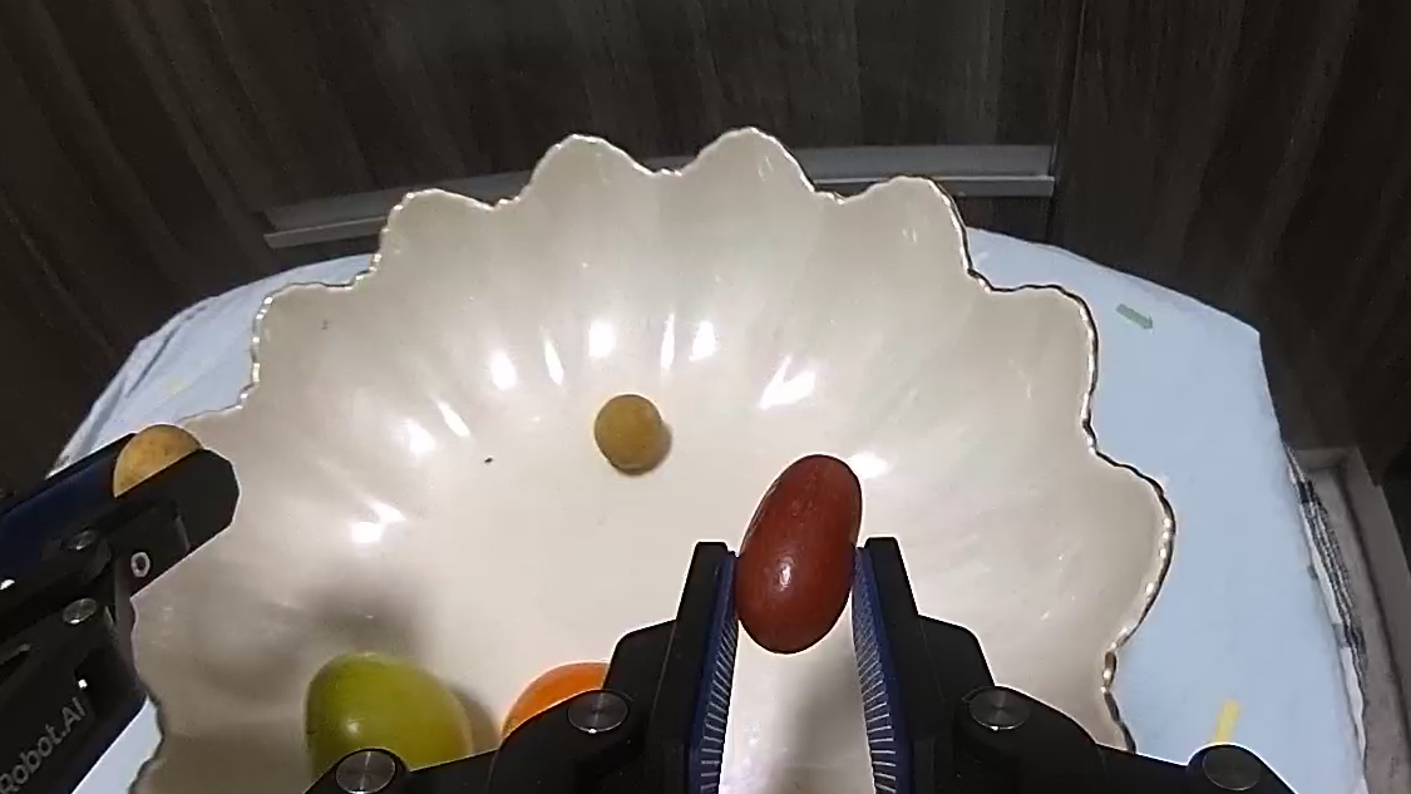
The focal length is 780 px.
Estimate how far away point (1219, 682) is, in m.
0.177
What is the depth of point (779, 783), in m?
0.178
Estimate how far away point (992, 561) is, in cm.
19.4
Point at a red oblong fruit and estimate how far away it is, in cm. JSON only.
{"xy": [792, 581], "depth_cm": 10.9}
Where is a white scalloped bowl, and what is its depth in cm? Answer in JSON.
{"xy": [429, 507], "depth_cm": 24.3}
